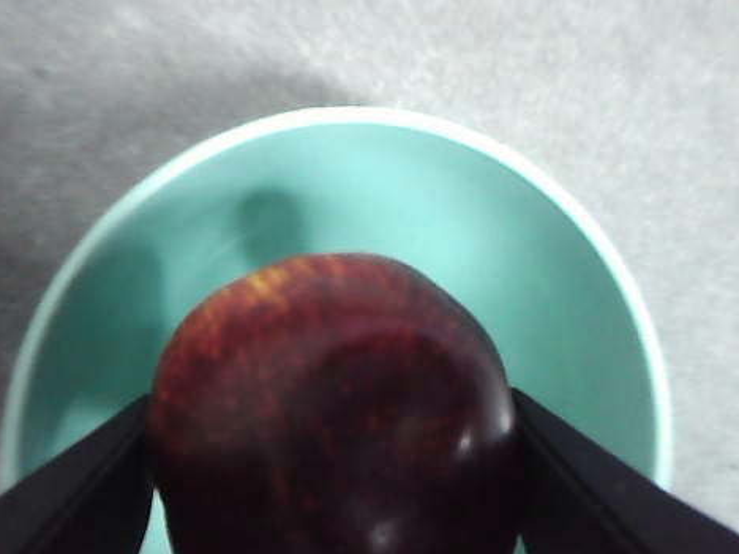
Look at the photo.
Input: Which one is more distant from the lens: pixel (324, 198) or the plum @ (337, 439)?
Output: Pixel (324, 198)
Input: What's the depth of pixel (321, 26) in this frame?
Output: Approximately 7.4 in
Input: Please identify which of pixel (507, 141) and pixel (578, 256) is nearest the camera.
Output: Pixel (578, 256)
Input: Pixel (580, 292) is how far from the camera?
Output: Approximately 6.1 in
